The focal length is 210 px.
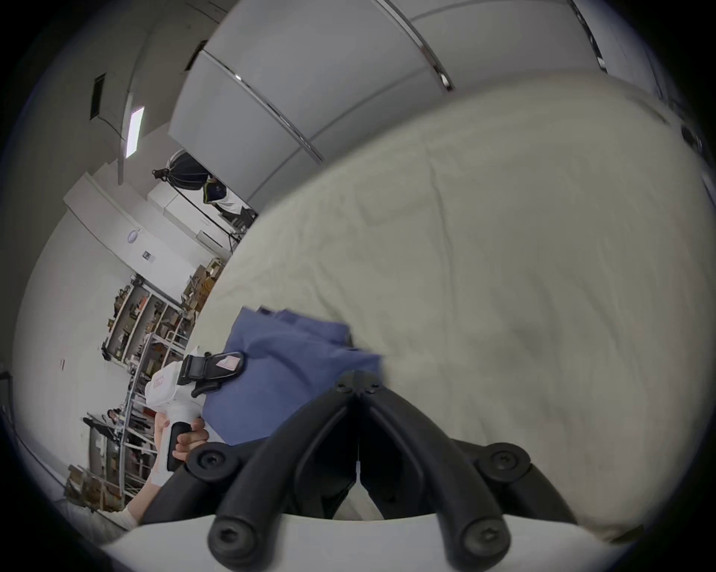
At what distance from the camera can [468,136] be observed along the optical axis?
1.062 feet

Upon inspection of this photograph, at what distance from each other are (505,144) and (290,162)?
62.10 inches

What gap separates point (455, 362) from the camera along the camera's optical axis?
0.154 m

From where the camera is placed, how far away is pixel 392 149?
1.672 feet

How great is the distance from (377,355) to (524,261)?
16.7cm

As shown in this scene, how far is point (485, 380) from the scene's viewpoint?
13.1 cm

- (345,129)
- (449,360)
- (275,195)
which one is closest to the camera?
(449,360)

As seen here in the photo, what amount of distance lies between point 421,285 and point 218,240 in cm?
605.2

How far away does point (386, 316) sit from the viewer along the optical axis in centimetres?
22.4

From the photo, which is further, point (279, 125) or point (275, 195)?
point (275, 195)

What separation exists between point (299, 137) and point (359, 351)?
5.158 feet

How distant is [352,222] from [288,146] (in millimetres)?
1390

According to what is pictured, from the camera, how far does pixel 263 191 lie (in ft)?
5.581

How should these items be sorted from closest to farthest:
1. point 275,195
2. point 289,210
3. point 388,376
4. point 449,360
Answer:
point 449,360 < point 388,376 < point 289,210 < point 275,195

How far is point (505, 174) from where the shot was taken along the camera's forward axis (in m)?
0.217

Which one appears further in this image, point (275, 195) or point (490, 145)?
point (275, 195)

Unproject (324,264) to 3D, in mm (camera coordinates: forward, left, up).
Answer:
(360, 56, 38)

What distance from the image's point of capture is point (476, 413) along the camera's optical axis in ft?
0.396

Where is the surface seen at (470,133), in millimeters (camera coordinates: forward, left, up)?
(326, -235, 320)

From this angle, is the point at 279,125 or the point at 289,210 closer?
the point at 289,210

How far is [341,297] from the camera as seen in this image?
28.7 centimetres

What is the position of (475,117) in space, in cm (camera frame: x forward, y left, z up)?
(36.0, -29.1, 42.0)

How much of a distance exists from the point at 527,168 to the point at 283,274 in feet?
1.588
